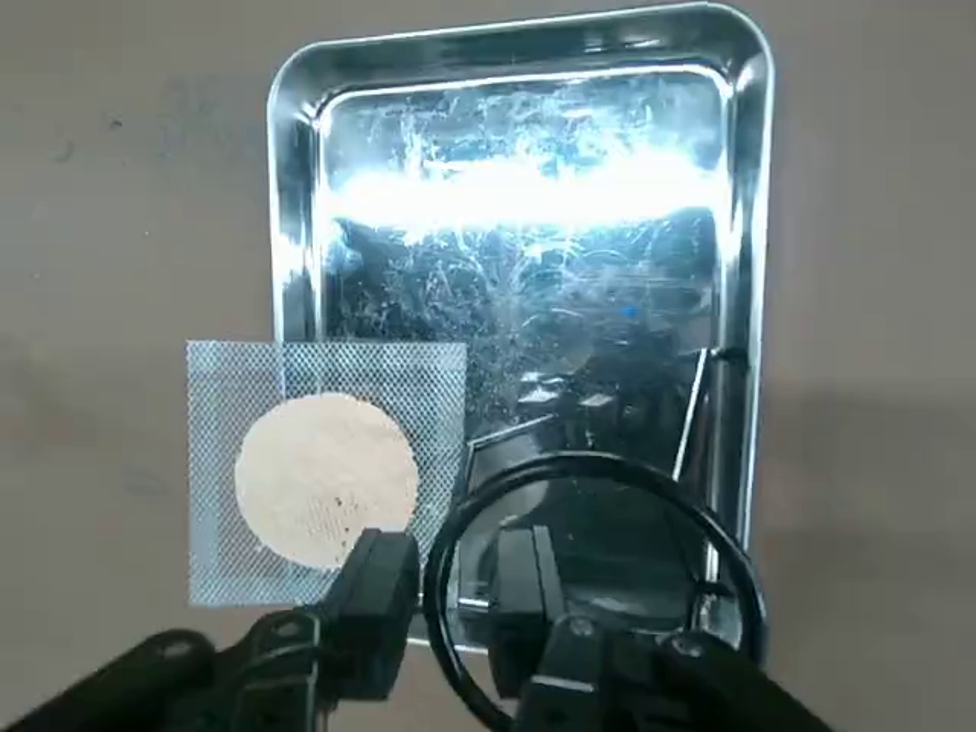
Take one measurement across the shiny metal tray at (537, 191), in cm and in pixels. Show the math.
Real size ≈ 20.3 cm
Edges: (274, 251), (763, 273)
Size in pixels = √((763 − 274)² + (273 − 251)²) = 489 px
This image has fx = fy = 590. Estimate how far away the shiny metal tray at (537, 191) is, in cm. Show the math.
Distance = focal length × real size / size in pixels = 590 × 20.3 / 489 = 24.5 cm
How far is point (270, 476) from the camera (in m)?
0.267
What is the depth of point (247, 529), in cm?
27.0
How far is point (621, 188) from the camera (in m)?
0.242
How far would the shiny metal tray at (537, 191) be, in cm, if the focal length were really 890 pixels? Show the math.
Distance = focal length × real size / size in pixels = 890 × 20.3 / 489 = 36.9 cm
